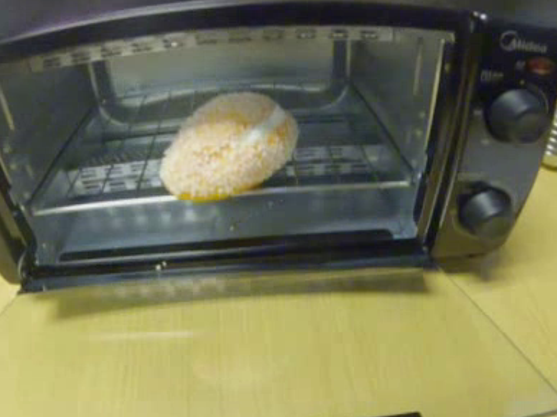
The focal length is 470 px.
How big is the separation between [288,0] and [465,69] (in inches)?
3.78

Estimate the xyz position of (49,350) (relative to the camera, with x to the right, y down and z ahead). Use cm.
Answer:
(-15.2, 10.1, 27.1)

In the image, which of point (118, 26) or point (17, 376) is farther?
point (17, 376)

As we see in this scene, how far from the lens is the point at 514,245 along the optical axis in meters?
0.351

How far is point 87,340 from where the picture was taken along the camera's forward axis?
27.8 cm

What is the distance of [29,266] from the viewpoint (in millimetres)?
278

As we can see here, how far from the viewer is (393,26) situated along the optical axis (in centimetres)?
20.9

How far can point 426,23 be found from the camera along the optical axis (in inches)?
8.22

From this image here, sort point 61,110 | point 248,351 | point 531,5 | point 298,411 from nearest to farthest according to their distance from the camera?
point 298,411
point 248,351
point 61,110
point 531,5

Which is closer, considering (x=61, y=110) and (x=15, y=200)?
(x=15, y=200)

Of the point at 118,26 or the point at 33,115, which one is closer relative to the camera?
the point at 118,26

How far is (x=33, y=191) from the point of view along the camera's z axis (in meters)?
0.282

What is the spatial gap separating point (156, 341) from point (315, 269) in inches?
4.49

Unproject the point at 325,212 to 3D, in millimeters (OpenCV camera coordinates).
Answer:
(32, 2, 316)

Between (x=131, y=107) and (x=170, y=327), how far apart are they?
24.5cm

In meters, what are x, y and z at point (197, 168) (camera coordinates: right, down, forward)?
(-0.041, -0.024, 0.240)

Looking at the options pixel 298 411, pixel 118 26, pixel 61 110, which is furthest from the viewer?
pixel 61 110

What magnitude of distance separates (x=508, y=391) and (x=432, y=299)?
0.296ft

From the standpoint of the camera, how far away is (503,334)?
0.273 meters

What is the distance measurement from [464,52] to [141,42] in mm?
155

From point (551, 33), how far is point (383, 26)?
3.82 inches

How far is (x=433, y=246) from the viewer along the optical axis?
296mm

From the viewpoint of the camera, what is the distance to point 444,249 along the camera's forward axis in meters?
0.297
